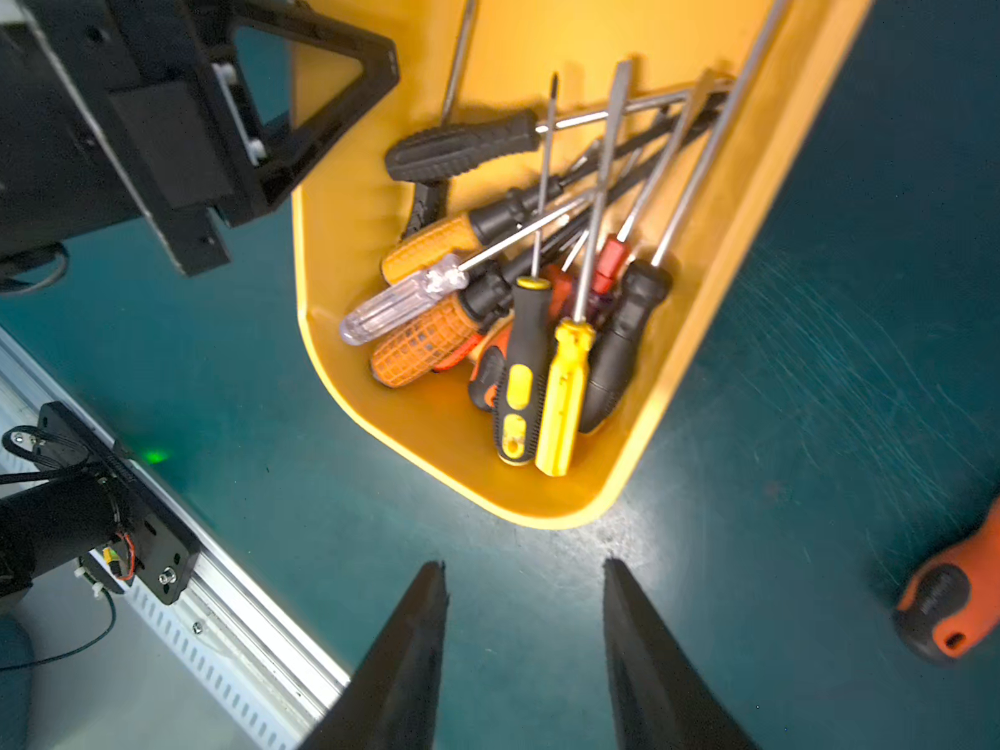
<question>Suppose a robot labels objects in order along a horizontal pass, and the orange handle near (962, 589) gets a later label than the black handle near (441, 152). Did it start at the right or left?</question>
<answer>left</answer>
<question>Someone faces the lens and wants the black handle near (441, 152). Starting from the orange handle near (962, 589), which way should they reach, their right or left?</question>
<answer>right</answer>
